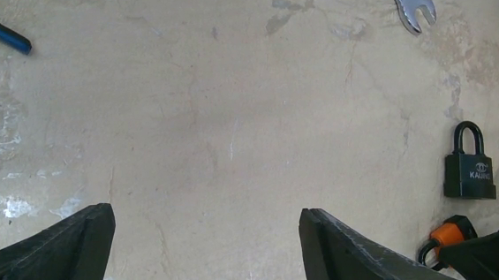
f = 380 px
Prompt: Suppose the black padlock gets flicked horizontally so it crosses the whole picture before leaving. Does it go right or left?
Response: Left.

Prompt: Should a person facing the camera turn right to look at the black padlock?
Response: No.

